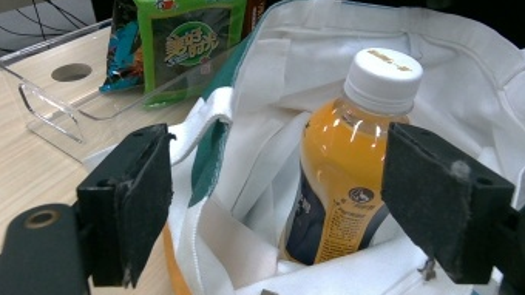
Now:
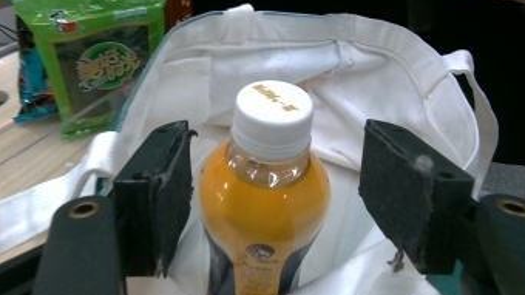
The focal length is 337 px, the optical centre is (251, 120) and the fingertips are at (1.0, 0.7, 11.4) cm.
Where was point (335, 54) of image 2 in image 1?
[405, 46]
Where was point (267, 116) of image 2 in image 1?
[385, 73]
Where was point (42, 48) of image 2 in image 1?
[143, 22]
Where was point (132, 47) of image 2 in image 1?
[214, 27]
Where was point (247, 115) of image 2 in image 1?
[367, 70]
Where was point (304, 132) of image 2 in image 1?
[413, 90]
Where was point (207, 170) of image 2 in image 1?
[313, 123]
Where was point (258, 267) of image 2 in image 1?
[352, 214]
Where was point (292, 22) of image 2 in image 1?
[367, 12]
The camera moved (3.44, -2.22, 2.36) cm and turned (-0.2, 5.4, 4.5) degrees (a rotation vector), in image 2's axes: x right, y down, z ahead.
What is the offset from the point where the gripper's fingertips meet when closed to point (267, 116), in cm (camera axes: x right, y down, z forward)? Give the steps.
Match in image 1: (385, 73)
Lens distortion: small
Without the rotation = (385, 73) rotated by (0.2, -5.4, -4.5) degrees = (346, 64)
Shift in x = 346 - 267 = 79 px
Pixels from centre = 346 - 251 = 95 px
Depth = (focal length * move right - pixels from centre * move ahead) / shift = (337 * 3.44 - 95 * 2.36) / 79 = (1159.28 - 224.2) / 79 = 935.08 / 79 = 11.8 cm
Right of the camera = (x - centre x) * depth / focal length = (267 - 251) * 11.8 / 337 = 0.6 cm
Down from the camera = (y - centre y) * depth / focal length = (116 - 120) * 11.8 / 337 = -0.1 cm
Offset = (right, down, depth) - fingertips = (0.6, -0.1, 11.8) - (1.0, 0.7, 11.4) = (-0.4, -0.8, 0.4) cm
Would closing now pinch that exact spot? maybe
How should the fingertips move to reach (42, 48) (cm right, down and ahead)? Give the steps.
Match in image 1: (143, 22)
Lens distortion: small
Without the rotation = (143, 22) rotated by (0.2, -5.4, -4.5) degrees = (99, 27)
Shift in x = 99 - 42 = 57 px
Pixels from centre = 99 - 251 = -152 px
Depth = (focal length * move right - pixels from centre * move ahead) / shift = (337 * 3.44 - (-152) * 2.36) / 57 = (1159.28 - (-358.72)) / 57 = 1518 / 57 = 26.6 cm
Right of the camera ~ -16.7 cm
Down from the camera ~ -5.8 cm
Offset = (right, down, depth) - fingertips = (-16.7, -5.8, 26.6) - (1.0, 0.7, 11.4) = (-17.7, -6.5, 15.2) cm
Would closing now pinch that exact spot? no
